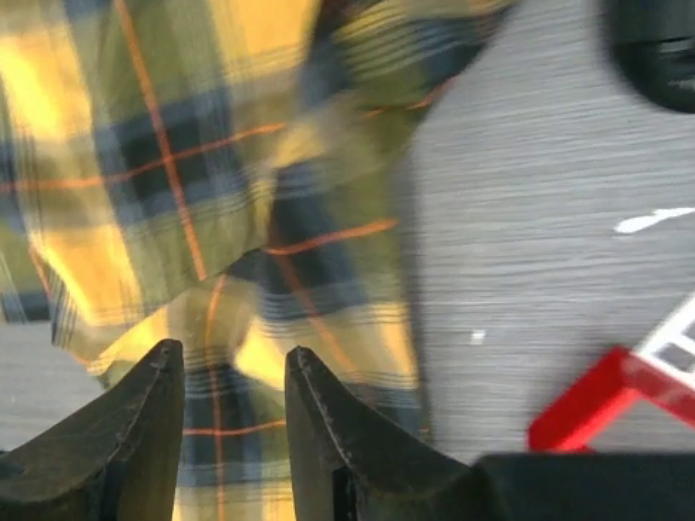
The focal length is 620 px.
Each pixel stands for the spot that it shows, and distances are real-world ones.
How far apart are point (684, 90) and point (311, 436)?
19.7 centimetres

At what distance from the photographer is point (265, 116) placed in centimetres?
27.9

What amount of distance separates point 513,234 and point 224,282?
14.1 cm

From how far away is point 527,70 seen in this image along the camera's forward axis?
257 millimetres

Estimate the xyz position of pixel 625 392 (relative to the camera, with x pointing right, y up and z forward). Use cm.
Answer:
(11.2, -5.4, 27.1)

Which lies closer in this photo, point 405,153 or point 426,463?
point 426,463

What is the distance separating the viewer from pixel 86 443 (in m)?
0.078

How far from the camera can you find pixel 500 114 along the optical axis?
0.266 meters

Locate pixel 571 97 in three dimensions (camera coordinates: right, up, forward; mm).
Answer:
(86, 64, 259)

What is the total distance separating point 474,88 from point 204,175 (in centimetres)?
12.7

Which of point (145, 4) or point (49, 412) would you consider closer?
point (145, 4)

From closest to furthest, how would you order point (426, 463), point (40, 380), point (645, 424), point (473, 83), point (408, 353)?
point (426, 463)
point (473, 83)
point (408, 353)
point (645, 424)
point (40, 380)

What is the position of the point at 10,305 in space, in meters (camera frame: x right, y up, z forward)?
(-0.210, -0.028, 0.356)

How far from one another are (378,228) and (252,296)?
0.288 feet

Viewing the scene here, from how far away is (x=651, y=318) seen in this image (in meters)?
0.290

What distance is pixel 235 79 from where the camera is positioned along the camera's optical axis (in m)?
0.276

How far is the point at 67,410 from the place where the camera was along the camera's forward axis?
386 millimetres

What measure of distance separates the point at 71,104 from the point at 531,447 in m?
0.279

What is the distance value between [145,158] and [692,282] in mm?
249

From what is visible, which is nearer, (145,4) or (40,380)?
(145,4)

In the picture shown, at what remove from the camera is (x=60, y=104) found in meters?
0.287

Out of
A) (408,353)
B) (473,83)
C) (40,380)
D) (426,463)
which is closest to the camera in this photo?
(426,463)

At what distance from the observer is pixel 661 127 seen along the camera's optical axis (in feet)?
0.848
